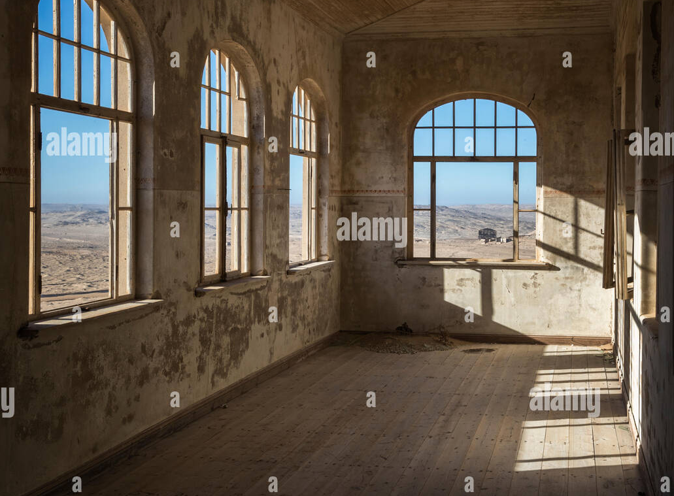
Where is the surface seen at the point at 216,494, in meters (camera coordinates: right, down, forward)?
(-0.74, 1.51, 4.97)

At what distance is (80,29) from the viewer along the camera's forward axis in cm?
545

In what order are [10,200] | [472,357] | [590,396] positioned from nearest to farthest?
1. [10,200]
2. [590,396]
3. [472,357]

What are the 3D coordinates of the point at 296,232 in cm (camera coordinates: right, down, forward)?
(-51, -20, 1032)

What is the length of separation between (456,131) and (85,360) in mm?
7310

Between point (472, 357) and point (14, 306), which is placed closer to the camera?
point (14, 306)

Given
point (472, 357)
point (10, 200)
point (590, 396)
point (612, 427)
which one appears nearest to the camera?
point (10, 200)

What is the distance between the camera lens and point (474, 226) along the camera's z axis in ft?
37.6

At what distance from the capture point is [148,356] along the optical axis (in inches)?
241

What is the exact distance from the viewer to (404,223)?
11437 millimetres

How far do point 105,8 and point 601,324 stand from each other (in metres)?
7.74

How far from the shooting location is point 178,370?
21.6 feet

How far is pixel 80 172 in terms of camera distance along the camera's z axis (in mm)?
5495

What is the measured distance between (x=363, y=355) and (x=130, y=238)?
4.60 metres

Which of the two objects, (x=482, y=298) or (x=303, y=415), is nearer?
(x=303, y=415)

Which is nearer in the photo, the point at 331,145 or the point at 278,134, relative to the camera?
the point at 278,134

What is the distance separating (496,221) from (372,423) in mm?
5315

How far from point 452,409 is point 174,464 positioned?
2.76 metres

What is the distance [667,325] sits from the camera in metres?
4.17

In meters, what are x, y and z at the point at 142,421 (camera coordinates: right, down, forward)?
(-1.44, 1.28, 6.01)

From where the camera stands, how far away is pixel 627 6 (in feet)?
24.6

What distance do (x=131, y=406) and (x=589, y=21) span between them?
304 inches

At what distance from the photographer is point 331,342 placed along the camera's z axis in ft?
35.9
